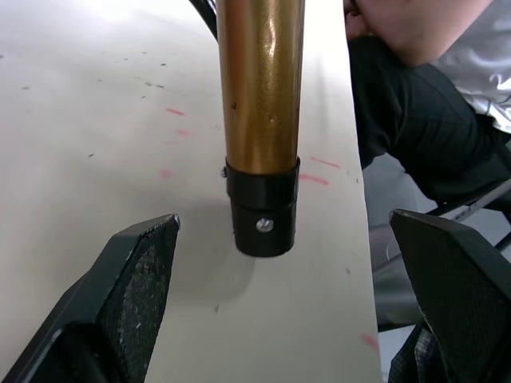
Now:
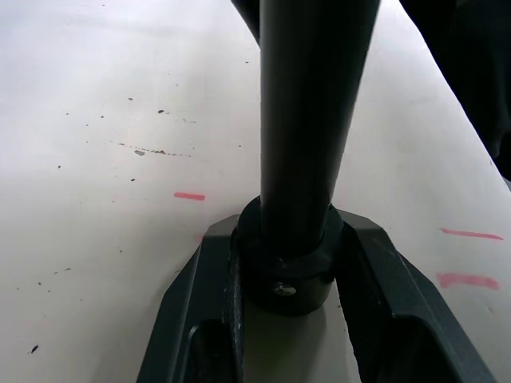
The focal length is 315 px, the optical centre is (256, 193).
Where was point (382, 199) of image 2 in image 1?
hidden
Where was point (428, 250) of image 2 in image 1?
hidden
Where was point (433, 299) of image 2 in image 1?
on the gripper
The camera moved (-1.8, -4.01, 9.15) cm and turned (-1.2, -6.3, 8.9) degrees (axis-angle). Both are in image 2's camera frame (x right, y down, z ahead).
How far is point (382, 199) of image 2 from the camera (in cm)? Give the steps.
In image 1: hidden, so can't triangulate
Depth ≈ 12.2 cm
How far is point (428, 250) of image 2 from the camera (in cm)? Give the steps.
In image 1: hidden, so can't triangulate
Depth ≈ 11.0 cm
